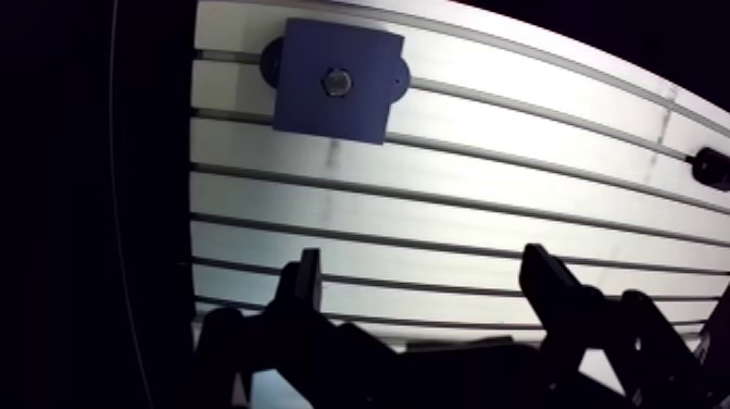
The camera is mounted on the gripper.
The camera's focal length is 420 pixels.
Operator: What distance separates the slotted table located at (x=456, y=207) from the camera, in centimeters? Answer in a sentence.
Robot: Relative to the camera, the slotted table located at (x=456, y=207) sits at a depth of 38.1 cm.
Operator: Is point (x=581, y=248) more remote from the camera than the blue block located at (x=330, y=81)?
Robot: Yes.
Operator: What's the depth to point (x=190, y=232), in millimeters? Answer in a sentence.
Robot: Point (x=190, y=232) is at a depth of 381 mm.
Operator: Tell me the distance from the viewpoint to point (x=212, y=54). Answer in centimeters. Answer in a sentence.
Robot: From where the picture was taken, point (x=212, y=54) is about 31.4 cm away.
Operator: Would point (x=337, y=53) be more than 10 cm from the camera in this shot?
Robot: Yes.
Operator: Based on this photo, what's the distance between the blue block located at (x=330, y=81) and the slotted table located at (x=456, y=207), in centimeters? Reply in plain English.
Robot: Straight-line distance, the blue block located at (x=330, y=81) to the slotted table located at (x=456, y=207): 18.6 cm.
